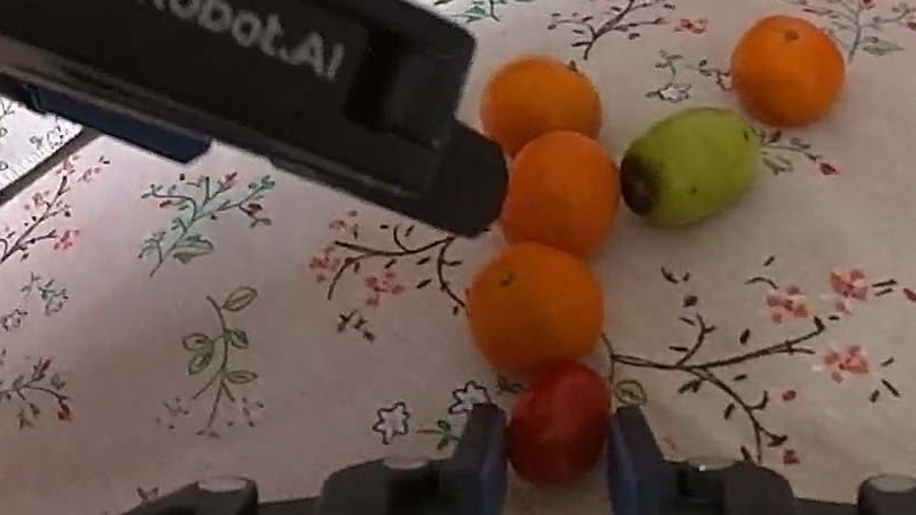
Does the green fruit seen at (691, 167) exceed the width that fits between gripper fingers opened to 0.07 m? no
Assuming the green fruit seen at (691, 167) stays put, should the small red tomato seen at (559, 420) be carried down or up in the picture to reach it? up
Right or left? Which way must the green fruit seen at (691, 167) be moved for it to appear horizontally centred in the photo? left
